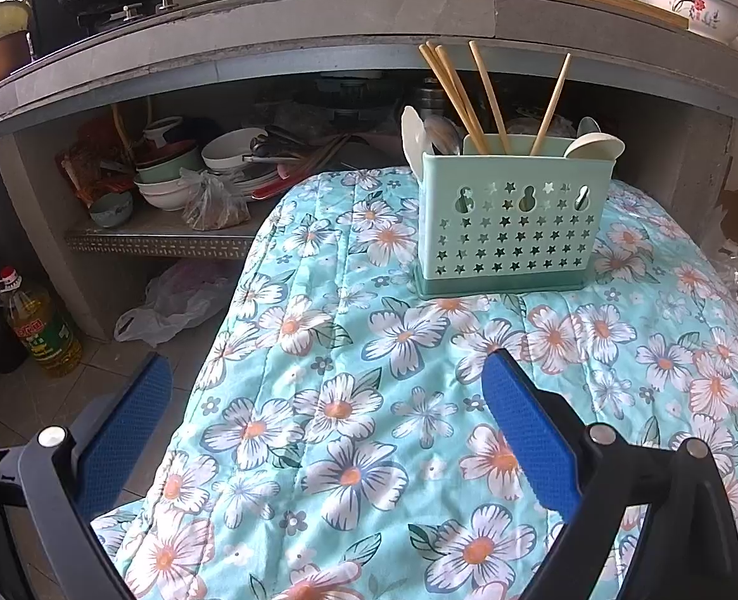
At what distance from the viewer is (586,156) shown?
0.927ft

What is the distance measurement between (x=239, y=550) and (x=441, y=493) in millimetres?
134

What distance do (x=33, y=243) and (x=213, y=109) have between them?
0.655 m

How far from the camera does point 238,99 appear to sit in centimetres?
94.0

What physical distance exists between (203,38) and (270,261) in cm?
30.6

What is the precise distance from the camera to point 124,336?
3.128 feet

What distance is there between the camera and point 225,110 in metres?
0.977

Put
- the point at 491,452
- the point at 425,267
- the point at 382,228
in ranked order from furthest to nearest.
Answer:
the point at 382,228, the point at 425,267, the point at 491,452

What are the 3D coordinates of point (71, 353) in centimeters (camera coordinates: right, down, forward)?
(-82.6, 18.4, 85.8)

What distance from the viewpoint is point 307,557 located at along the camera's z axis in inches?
7.94

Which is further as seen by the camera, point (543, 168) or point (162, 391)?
point (543, 168)

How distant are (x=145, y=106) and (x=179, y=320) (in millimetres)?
676

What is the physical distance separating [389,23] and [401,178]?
0.215 m

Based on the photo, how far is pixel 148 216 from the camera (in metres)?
0.755

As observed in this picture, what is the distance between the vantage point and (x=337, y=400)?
29.6 centimetres

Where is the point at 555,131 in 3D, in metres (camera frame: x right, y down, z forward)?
(0.339, -0.282, 0.584)

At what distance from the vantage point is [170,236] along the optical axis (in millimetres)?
714

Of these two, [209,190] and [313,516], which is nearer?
[313,516]

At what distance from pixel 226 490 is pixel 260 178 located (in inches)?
24.63

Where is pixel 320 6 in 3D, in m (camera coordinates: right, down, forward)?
(-0.049, -0.337, 0.354)

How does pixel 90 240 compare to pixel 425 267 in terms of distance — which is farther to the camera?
pixel 90 240

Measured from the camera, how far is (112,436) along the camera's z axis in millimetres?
67

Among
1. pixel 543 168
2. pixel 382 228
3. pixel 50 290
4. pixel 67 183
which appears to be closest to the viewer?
pixel 543 168
